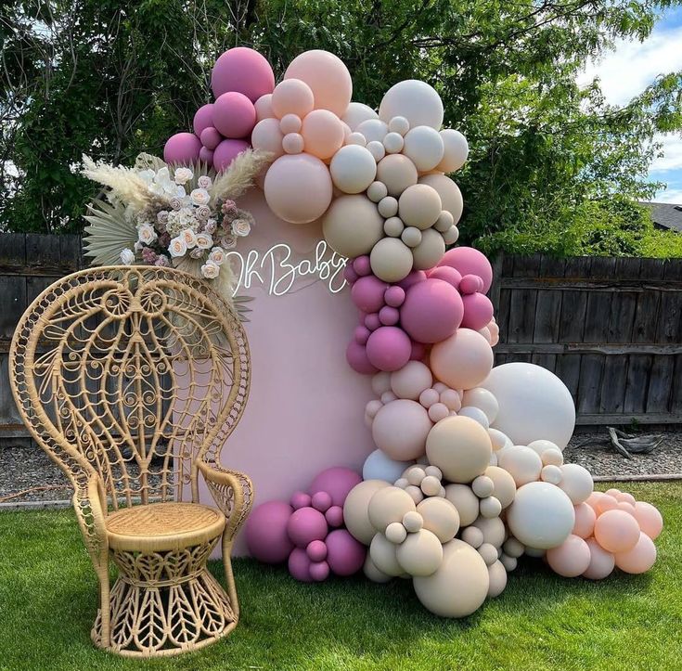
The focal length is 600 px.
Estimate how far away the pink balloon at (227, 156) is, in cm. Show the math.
Opposite edges: (215, 170), (246, 141)
Real size ≈ 18.5 cm
Size in pixels = √((246 − 215)² + (170 − 141)²) = 42 px
Depth = focal length × real size ÷ size in pixels = 600 × 18.5 ÷ 42 = 264.3 cm
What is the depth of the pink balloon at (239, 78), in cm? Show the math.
Opposite edges: (210, 77), (274, 77)
Real size ≈ 27.7 cm
Size in pixels = 274 − 210 = 64 px
Depth = focal length × real size ÷ size in pixels = 600 × 27.7 ÷ 64 = 259.7 cm
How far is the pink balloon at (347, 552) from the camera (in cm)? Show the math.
Opposite edges: (345, 529), (345, 576)
Real size ≈ 20.0 cm
Size in pixels = 576 − 529 = 47 px
Depth = focal length × real size ÷ size in pixels = 600 × 20.0 ÷ 47 = 255.3 cm
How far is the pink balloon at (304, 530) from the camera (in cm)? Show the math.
Opposite edges: (287, 527), (328, 527)
Real size ≈ 17.3 cm
Size in pixels = 328 − 287 = 41 px
Depth = focal length × real size ÷ size in pixels = 600 × 17.3 ÷ 41 = 253.2 cm
